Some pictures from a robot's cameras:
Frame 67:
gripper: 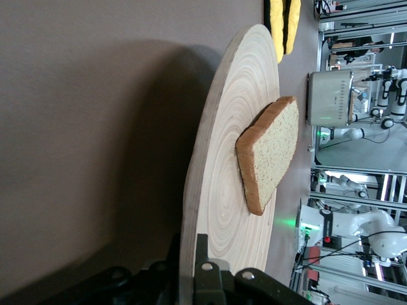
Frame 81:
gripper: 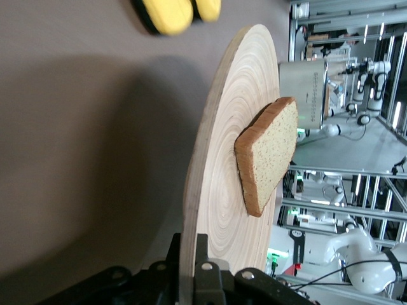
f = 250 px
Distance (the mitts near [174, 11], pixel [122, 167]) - 14 cm.
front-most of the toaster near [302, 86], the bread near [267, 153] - The bread.
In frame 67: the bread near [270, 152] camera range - 28 cm.
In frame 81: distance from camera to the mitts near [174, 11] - 21 cm.
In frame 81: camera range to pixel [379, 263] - 78 cm.
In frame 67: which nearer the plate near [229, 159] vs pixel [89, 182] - Pixel [89, 182].
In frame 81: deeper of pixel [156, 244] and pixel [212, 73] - Pixel [212, 73].
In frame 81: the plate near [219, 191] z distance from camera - 22 cm.
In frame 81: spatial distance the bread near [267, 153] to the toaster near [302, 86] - 66 cm.
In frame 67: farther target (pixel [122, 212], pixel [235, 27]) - Pixel [235, 27].
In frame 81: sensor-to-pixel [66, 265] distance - 15 cm.
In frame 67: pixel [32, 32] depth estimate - 9 cm.
